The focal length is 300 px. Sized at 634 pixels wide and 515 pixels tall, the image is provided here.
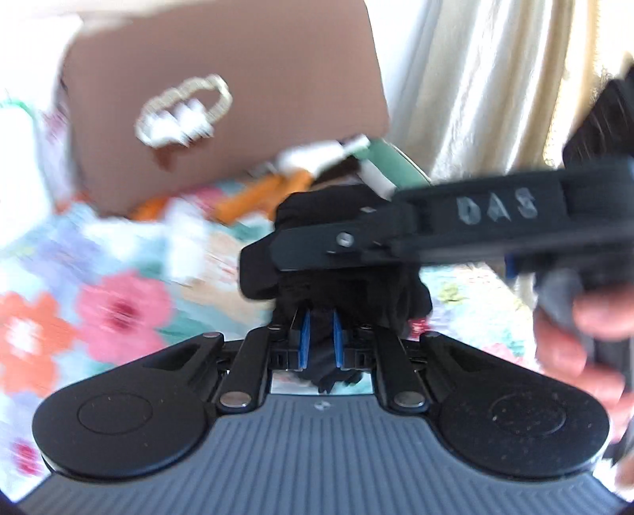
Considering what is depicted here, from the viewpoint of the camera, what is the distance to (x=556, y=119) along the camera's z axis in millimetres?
517

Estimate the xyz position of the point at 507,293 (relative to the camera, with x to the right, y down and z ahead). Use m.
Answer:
(0.376, 0.097, 0.511)

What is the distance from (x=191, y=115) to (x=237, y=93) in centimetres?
7.8

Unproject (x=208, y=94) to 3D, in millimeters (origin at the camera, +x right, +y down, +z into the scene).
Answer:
(-164, -223, 376)

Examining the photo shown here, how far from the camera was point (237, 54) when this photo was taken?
1.237 ft

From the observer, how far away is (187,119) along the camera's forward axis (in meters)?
0.37

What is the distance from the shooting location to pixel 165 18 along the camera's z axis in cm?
31.7

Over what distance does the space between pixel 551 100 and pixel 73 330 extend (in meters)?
1.06

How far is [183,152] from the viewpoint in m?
0.40

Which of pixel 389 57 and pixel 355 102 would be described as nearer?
pixel 355 102

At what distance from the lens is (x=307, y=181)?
0.50 metres

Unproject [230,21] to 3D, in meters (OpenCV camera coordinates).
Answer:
(-0.142, -0.354, 0.355)

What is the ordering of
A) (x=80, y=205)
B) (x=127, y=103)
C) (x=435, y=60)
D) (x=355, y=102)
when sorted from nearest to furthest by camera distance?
1. (x=127, y=103)
2. (x=80, y=205)
3. (x=355, y=102)
4. (x=435, y=60)

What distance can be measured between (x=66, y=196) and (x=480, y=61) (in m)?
1.04

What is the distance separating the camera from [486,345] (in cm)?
40.6

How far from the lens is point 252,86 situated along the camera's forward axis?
1.336ft

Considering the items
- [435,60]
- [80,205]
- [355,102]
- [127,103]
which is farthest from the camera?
[435,60]

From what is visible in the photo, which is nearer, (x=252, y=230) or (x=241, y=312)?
(x=241, y=312)

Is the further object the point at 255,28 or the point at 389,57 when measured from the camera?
the point at 389,57

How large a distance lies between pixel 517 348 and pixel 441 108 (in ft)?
2.28

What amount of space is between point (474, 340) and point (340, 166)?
1.344 ft

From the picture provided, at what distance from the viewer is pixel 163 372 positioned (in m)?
0.06

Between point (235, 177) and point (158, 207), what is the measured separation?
139mm
